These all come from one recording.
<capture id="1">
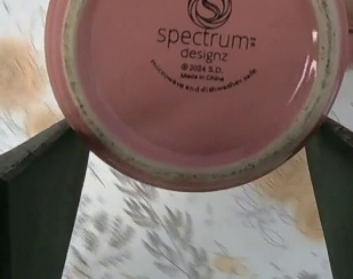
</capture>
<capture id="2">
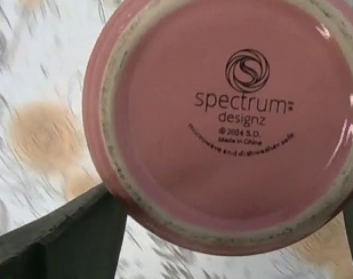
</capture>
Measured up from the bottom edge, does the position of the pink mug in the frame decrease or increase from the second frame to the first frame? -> Increase.
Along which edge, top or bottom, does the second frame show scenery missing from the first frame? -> Top.
